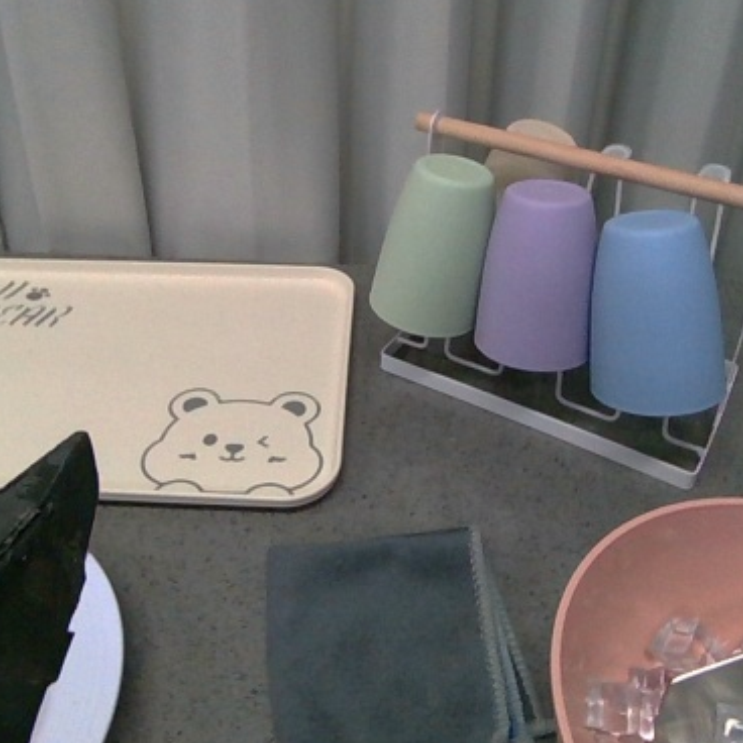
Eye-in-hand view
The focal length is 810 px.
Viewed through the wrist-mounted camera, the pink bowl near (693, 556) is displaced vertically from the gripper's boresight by 22.5 centimetres down.
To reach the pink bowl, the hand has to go right.
